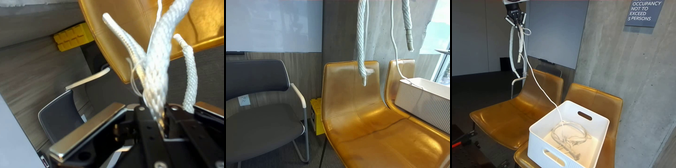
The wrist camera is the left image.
viewer distance to the point at (x=65, y=86):
4.8 feet
viewer distance to the point at (x=11, y=94):
3.7 feet
viewer distance to the point at (x=69, y=67):
5.0 feet
